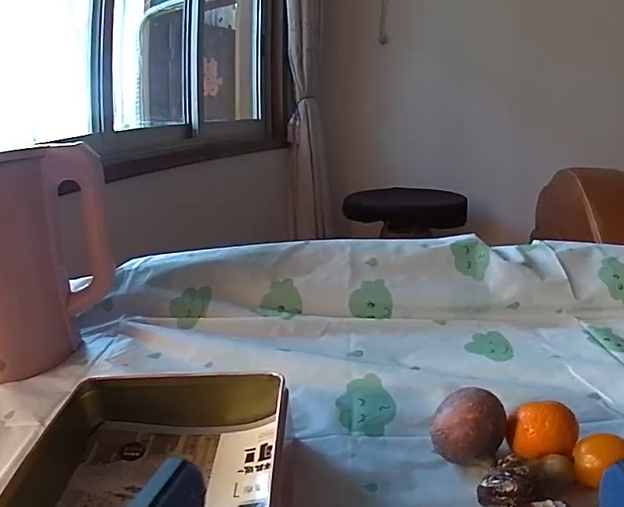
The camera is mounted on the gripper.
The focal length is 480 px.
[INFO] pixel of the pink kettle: (23, 261)
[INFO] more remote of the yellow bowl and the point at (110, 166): can't see any yellow bowl
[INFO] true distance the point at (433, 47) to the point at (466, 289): 229.1 centimeters
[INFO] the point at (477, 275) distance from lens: 49.0 centimeters
